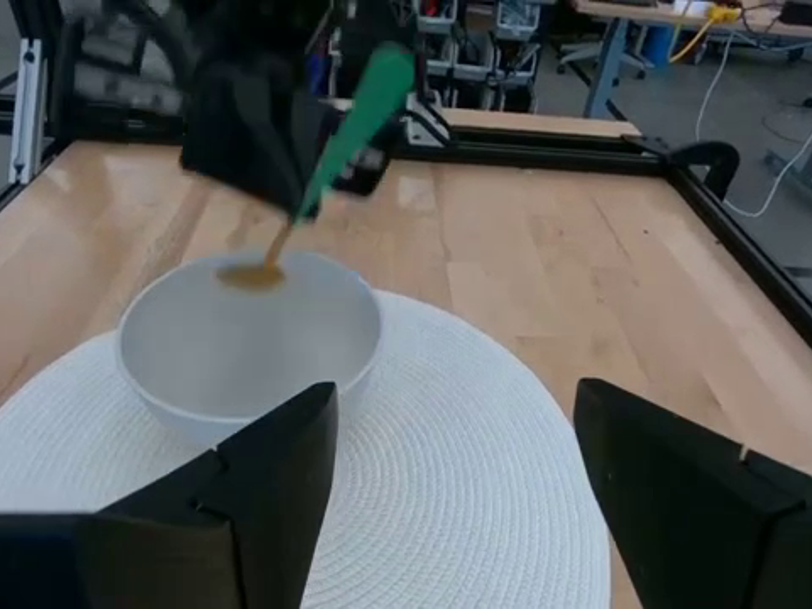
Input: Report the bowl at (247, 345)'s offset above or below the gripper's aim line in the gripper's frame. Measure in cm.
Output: 9.7 centimetres down.
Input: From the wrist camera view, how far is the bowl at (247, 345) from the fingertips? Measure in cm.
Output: 28.0 centimetres.
